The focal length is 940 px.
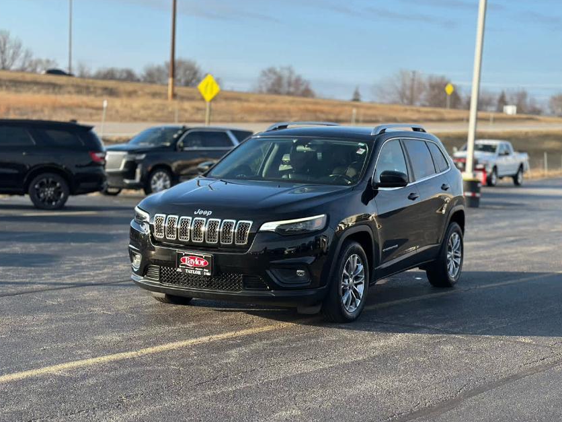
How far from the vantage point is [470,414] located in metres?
5.63

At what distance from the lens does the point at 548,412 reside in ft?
18.7

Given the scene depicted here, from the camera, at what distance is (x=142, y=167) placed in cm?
2241

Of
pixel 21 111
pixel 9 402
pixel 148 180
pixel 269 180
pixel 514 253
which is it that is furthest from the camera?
pixel 21 111

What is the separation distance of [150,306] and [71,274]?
2.25 metres

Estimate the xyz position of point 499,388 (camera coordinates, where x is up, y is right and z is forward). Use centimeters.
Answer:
(-118, 146, 625)

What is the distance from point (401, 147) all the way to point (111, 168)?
45.5 feet

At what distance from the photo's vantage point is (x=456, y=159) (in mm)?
32130

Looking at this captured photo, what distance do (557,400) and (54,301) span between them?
501 centimetres

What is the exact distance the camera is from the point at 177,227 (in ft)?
25.6

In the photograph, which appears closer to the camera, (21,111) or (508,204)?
(508,204)

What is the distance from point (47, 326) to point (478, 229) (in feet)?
35.8

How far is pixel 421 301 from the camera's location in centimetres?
955

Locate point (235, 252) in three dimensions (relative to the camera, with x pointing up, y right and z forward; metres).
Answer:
(-0.34, -0.37, 7.63)

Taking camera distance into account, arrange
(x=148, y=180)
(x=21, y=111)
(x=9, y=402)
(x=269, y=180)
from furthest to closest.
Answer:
1. (x=21, y=111)
2. (x=148, y=180)
3. (x=269, y=180)
4. (x=9, y=402)

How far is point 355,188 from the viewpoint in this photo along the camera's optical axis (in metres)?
8.48

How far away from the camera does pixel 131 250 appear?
8253 millimetres

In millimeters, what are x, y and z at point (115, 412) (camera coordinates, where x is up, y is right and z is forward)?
(-1176, -967, 5495)

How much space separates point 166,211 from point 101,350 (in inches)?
56.1

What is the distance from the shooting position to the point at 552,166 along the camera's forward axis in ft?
184

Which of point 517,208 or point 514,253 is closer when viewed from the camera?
point 514,253

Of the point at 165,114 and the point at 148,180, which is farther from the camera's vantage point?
the point at 165,114

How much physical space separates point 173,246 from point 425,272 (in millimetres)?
4383
